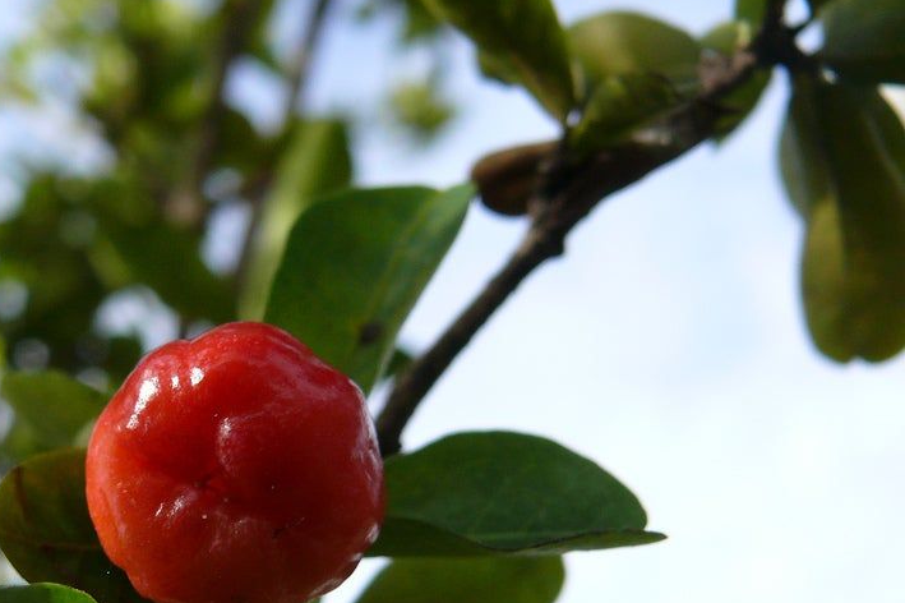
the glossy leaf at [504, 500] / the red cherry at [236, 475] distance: 2.3cm
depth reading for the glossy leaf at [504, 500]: 14.3cm
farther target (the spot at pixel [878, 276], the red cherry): The spot at pixel [878, 276]
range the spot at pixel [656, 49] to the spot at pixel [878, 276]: 3.1cm
